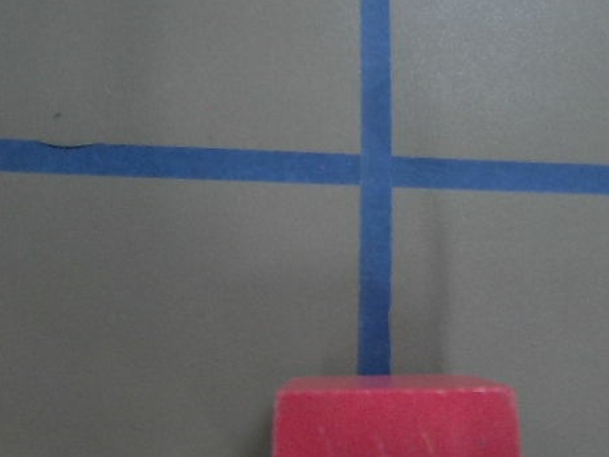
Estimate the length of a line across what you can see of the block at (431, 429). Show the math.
Actual size ≈ 5.2 cm
Edge pixels: (274, 429), (518, 429)
Size in pixels = 518 - 274 = 244 px
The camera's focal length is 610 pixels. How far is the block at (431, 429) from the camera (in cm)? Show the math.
Depth = focal length × actual size / size in pixels = 610 × 5.2 / 244 = 13.0 cm
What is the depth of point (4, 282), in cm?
17.9
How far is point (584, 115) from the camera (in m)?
0.21
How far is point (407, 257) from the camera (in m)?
0.19
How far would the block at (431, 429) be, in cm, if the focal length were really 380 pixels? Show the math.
Depth = focal length × actual size / size in pixels = 380 × 5.2 / 244 = 8.1 cm
